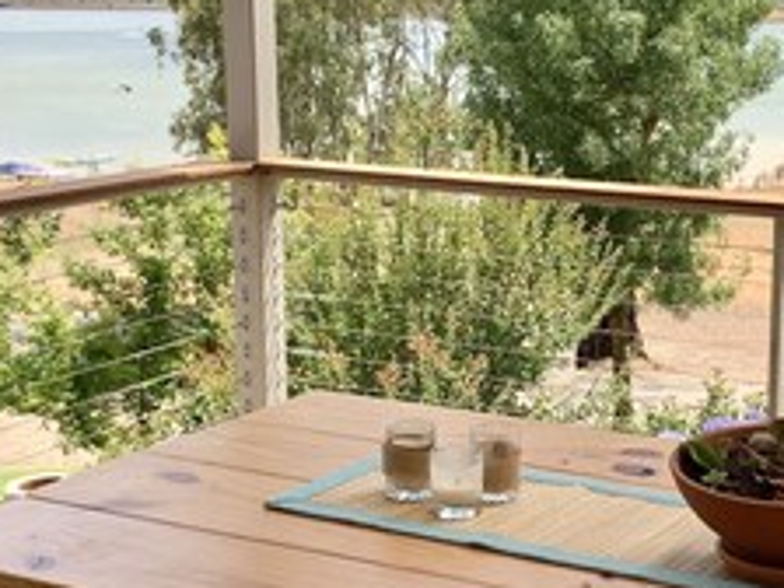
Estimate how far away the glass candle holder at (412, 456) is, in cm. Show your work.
Edge pixels: (411, 420), (404, 502)
Physical span ≈ 11.0 cm
Span in pixels = sqrt((411 - 404)^2 + (502 - 420)^2) = 82 px
Focal length ≈ 1540 px
Distance from the camera = focal length * physical span / span in pixels = 1540 * 11.0 / 82 = 206.6 cm
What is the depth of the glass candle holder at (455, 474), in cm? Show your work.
Edge pixels: (456, 437), (455, 522)
Physical span ≈ 11.2 cm
Span in pixels = sqrt((456 - 455)^2 + (522 - 437)^2) = 85 px
Distance from the camera = focal length * physical span / span in pixels = 1540 * 11.2 / 85 = 202.9 cm
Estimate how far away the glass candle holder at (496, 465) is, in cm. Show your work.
Edge pixels: (497, 427), (502, 504)
Physical span ≈ 10.2 cm
Span in pixels = sqrt((502 - 497)^2 + (504 - 427)^2) = 77 px
Distance from the camera = focal length * physical span / span in pixels = 1540 * 10.2 / 77 = 204.0 cm
